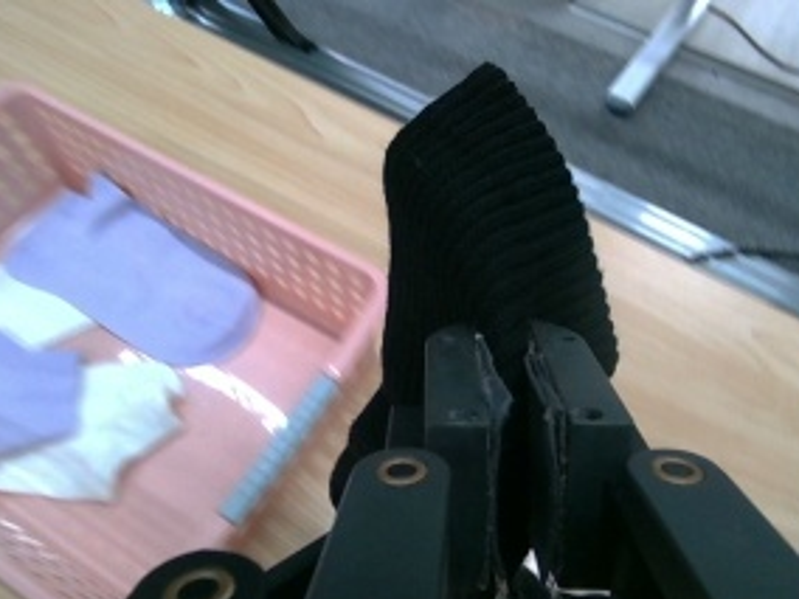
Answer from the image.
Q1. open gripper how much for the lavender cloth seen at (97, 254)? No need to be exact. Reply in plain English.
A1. The real-world width of the lavender cloth seen at (97, 254) is close to 79 mm.

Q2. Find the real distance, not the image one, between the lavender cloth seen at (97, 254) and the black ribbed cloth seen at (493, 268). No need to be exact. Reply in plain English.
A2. Going straight from the lavender cloth seen at (97, 254) to the black ribbed cloth seen at (493, 268) covers 397 mm.

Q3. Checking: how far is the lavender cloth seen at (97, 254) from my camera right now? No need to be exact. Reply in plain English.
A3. The scene depth at the lavender cloth seen at (97, 254) is 409 mm.

